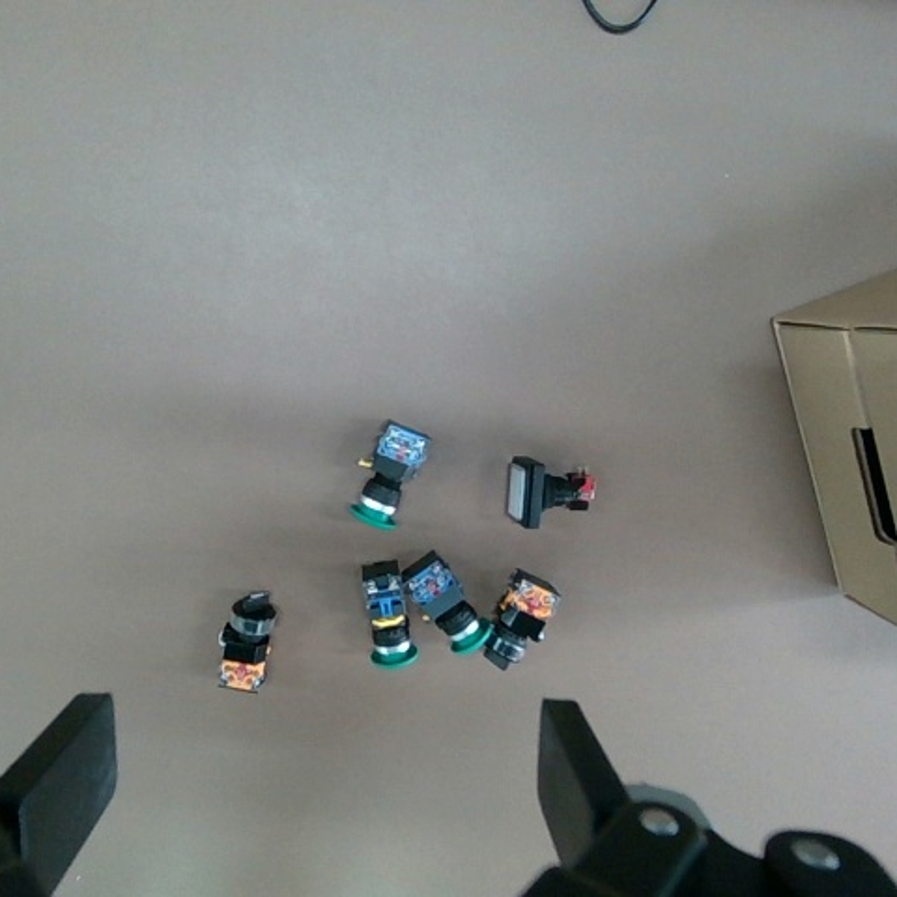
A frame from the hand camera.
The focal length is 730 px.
In the end effector's frame, what is the left/right and up/down move toward the cardboard box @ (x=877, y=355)?
right: 12.7 inches and up: 3.4 inches

How far should I advance the hand so its fingertips are level with the cardboard box?
11.6 inches

